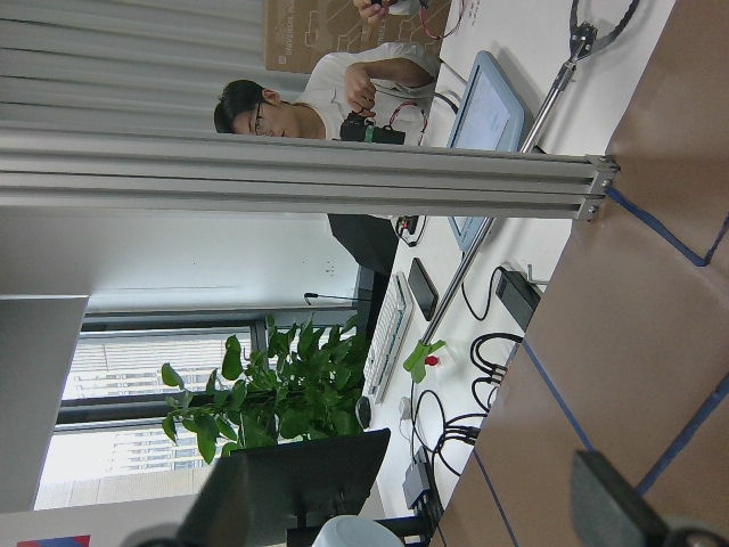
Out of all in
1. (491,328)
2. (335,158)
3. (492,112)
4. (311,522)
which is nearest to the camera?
(335,158)

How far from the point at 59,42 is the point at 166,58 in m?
0.552

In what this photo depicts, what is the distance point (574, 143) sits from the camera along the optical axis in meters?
0.719

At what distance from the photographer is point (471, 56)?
1002mm

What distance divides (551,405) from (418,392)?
25.89 inches

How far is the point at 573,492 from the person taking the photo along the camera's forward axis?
14.5 centimetres

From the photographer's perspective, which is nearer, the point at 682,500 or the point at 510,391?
the point at 682,500

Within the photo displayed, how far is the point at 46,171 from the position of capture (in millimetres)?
405

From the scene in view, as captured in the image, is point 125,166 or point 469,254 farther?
point 469,254

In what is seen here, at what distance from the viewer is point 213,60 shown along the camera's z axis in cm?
306.3

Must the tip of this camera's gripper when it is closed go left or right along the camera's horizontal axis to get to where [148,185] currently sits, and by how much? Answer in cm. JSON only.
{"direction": "left", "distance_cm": 19.0}

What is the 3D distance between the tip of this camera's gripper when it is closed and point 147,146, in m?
0.356

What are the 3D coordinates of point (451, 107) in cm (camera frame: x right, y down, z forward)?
(16.8, -33.0, 105.4)

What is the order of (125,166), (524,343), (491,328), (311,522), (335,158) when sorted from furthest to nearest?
(311,522) → (491,328) → (524,343) → (335,158) → (125,166)

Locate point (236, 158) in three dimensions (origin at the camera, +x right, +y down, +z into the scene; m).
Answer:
(-0.108, -0.095, 0.440)

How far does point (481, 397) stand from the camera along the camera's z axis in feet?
2.988

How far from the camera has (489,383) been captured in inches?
33.87

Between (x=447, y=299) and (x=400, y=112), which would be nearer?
(x=447, y=299)

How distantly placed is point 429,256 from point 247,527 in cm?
108.0

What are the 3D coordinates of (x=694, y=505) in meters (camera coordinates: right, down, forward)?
(0.284, 0.201, 0.456)

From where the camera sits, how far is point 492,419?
2.598 ft

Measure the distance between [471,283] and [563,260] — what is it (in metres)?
0.389

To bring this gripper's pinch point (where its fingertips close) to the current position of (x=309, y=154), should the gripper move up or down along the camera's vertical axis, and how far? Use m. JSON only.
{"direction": "up", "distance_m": 0.159}

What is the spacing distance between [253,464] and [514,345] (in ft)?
1.749

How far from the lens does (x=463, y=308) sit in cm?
104.4

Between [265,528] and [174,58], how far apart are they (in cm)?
271.1

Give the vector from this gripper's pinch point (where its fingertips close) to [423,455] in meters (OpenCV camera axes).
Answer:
(0.120, 0.369, 1.084)
